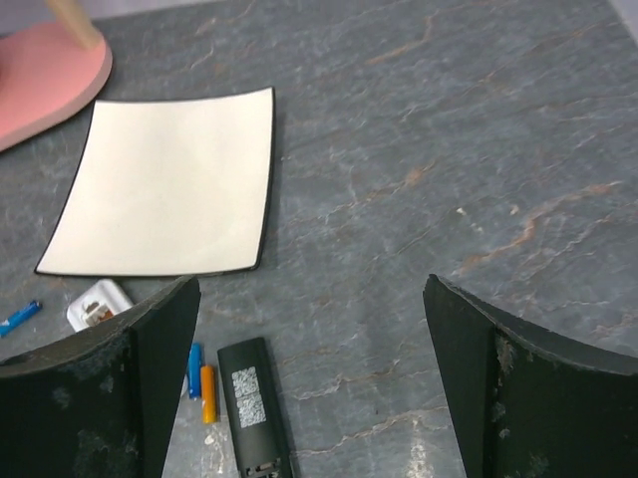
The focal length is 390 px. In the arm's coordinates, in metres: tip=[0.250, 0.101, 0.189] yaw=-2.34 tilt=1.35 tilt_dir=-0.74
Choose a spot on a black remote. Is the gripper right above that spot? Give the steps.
Black remote: pixel (257, 403)
Spot straight below the gripper: (342, 363)
Error right in the picture ≈ -0.064 m
Error up in the picture ≈ -0.030 m
Picture right, in the arm's axes = (cos(yaw), sin(yaw)) = (cos(-2.34), sin(-2.34)) = (-0.696, -0.718)
Picture up, in the arm's axes = (-sin(yaw), cos(yaw)) = (0.718, -0.696)
Move = error right * picture right + error up * picture up = -0.064 * (-0.696, -0.718) + (-0.030) * (0.718, -0.696) = (0.023, 0.067) m
Goal = tip + move = (0.250, 0.101) + (0.023, 0.067) = (0.273, 0.168) m
Length of the move = sqrt(0.023^2 + 0.067^2) = 0.071 m
Lined up (within 0.02 m)? 0.071 >= 0.02, so no
